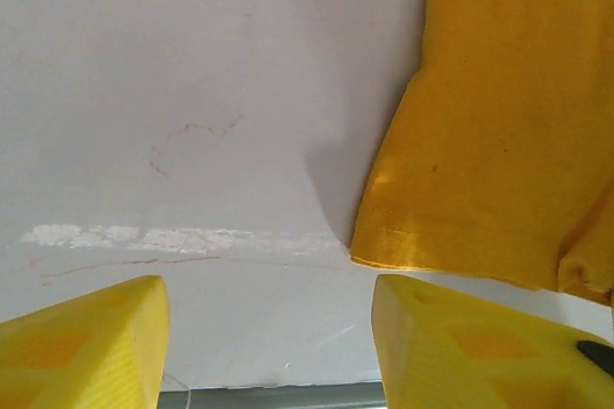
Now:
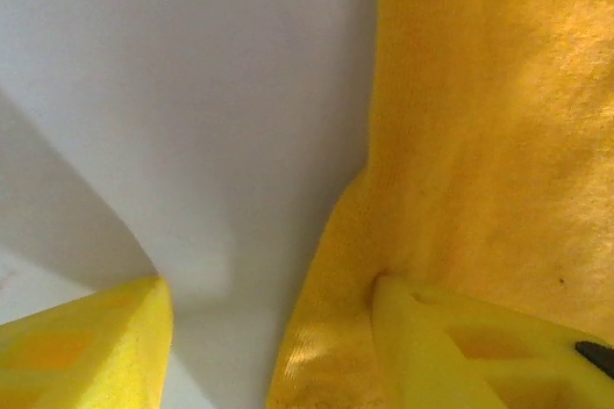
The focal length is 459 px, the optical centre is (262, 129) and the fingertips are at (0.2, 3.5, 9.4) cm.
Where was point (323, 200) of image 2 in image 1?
[395, 90]
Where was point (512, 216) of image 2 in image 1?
[482, 108]
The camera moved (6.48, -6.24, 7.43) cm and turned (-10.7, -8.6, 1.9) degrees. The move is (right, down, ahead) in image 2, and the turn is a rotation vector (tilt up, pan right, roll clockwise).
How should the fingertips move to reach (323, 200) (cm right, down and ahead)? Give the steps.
Same point in image 1: (395, 90)
Lens distortion: small
Corrected for the turn = (395, 90) rotated by (10.7, 8.6, -1.9) degrees = (477, -10)
Disparity in y = -10 - 200 = -210 px
Pixels from centre = -10 - 129 = -139 px
Depth = (focal length * move down - pixels from centre * move ahead) / disparity = (459 * (-6.24) - (-139) * 7.43) / (-210) = (-2864.16 - (-1032.77)) / (-210) = -1831.39 / (-210) = 8.7 cm
Right of the camera = (x - centre x) * depth / focal length = (323 - 262) * 8.7 / 459 = 1.2 cm
Down from the camera = (y - centre y) * depth / focal length = (200 - 129) * 8.7 / 459 = 1.3 cm
Offset = (right, down, depth) - fingertips = (1.2, 1.3, 8.7) - (0.2, 3.5, 9.4) = (1.0, -2.2, -0.7) cm
Is that point where the fingertips would close? no
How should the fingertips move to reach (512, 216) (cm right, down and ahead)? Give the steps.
Same point in image 1: (482, 108)
Lens distortion: small
Corrected for the turn = (482, 108) rotated by (10.7, 8.6, -1.9) degrees = (580, 5)
Disparity in y = 5 - 216 = -211 px
Pixels from centre = 5 - 129 = -124 px
Depth = (focal length * move down - pixels from centre * move ahead) / disparity = (459 * (-6.24) - (-124) * 7.43) / (-211) = (-2864.16 - (-921.32)) / (-211) = -1942.84 / (-211) = 9.2 cm
Right of the camera = (x - centre x) * depth / focal length = (512 - 262) * 9.2 / 459 = 5.0 cm
Down from the camera = (y - centre y) * depth / focal length = (216 - 129) * 9.2 / 459 = 1.7 cm
Offset = (right, down, depth) - fingertips = (5.0, 1.7, 9.2) - (0.2, 3.5, 9.4) = (4.8, -1.8, -0.2) cm
Is that point where the fingertips would close? maybe
